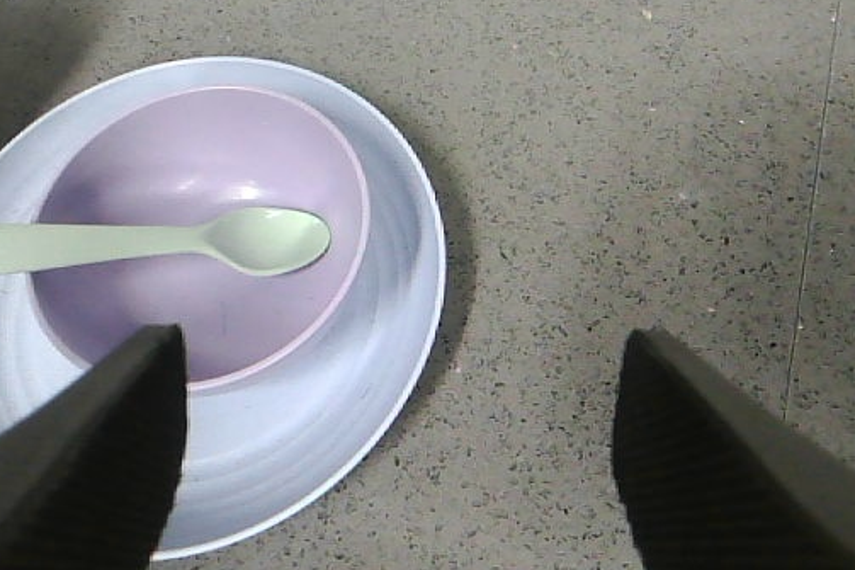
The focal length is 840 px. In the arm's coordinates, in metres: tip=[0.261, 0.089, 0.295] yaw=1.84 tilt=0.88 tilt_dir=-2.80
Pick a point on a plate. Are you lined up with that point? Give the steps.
Plate: at (274, 439)
Where the gripper would land if lowered vertically: (442, 549)
Offset right in the picture ≈ -0.066 m
Offset up in the picture ≈ 0.039 m
Picture right, in the arm's axes = (cos(yaw), sin(yaw)) = (cos(1.84), sin(1.84)) = (-0.266, 0.964)
Picture up, in the arm's axes = (-sin(yaw), cos(yaw)) = (-0.964, -0.266)
Move = offset right × picture right + offset up × picture up = -0.066 × (-0.266, 0.964) + 0.039 × (-0.964, -0.266) = (-0.020, -0.074) m
Goal = tip + move = (0.261, 0.089) + (-0.020, -0.074) = (0.241, 0.015) m
Length of the move = √((-0.020)² + (-0.074)²) = 0.077 m
Lined up (within 0.02 m)? 0.077 ≥ 0.02, so no
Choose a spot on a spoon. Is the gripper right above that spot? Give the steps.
Spoon: at (262, 240)
Where the gripper would land if lowered vertically: (442, 549)
Offset right in the picture ≈ -0.076 m
Offset up in the picture ≈ 0.120 m
Picture right, in the arm's axes = (cos(yaw), sin(yaw)) = (cos(1.84), sin(1.84)) = (-0.266, 0.964)
Picture up, in the arm's axes = (-sin(yaw), cos(yaw)) = (-0.964, -0.266)
Move = offset right × picture right + offset up × picture up = -0.076 × (-0.266, 0.964) + 0.120 × (-0.964, -0.266) = (-0.095, -0.105) m
Goal = tip + move = (0.261, 0.089) + (-0.095, -0.105) = (0.166, -0.016) m
Length of the move = √((-0.095)² + (-0.105)²) = 0.142 m
Lined up (within 0.02 m)? 0.142 ≥ 0.02, so no
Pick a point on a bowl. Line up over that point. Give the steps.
Bowl: at (201, 153)
Where the gripper would land if lowered vertically: (442, 549)
Offset right in the picture ≈ -0.108 m
Offset up in the picture ≈ 0.166 m
Picture right, in the arm's axes = (cos(yaw), sin(yaw)) = (cos(1.84), sin(1.84)) = (-0.266, 0.964)
Picture up, in the arm's axes = (-sin(yaw), cos(yaw)) = (-0.964, -0.266)
Move = offset right × picture right + offset up × picture up = -0.108 × (-0.266, 0.964) + 0.166 × (-0.964, -0.266) = (-0.131, -0.148) m
Goal = tip + move = (0.261, 0.089) + (-0.131, -0.148) = (0.130, -0.059) m
Length of the move = √((-0.131)² + (-0.148)²) = 0.198 m
Lined up to begin with (within 0.02 m)? 0.198 ≥ 0.02, so no
